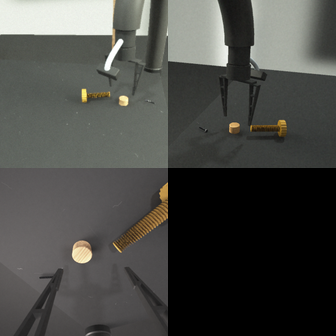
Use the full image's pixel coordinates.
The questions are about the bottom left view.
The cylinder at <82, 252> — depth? 14.8 centimetres
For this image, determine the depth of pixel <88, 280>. 21.2 centimetres
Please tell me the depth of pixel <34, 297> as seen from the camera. 160.9 centimetres
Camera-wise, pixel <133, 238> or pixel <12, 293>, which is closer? Pixel <133, 238>
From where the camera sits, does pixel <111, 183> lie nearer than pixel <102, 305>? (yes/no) Yes
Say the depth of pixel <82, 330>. 229.4 centimetres
